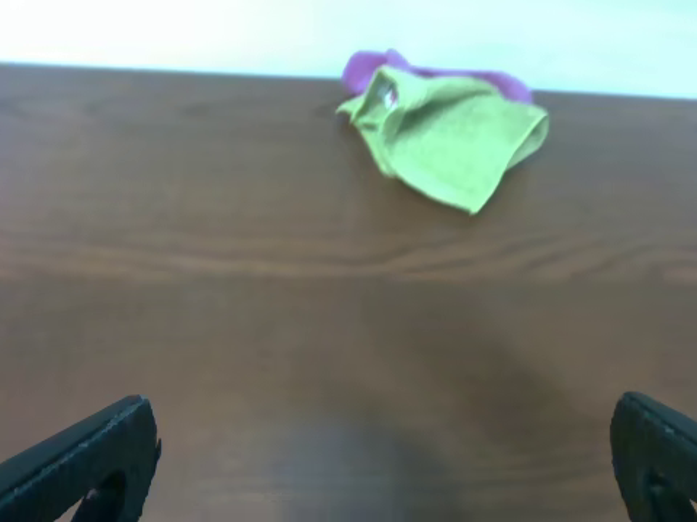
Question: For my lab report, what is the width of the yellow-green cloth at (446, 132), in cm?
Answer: Roughly 15.9 cm.

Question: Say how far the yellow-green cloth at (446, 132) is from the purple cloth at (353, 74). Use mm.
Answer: It comes to 166 mm.

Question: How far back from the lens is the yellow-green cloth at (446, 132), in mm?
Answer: Depth: 425 mm.

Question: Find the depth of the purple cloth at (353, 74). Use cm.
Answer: About 52.9 cm from the camera.

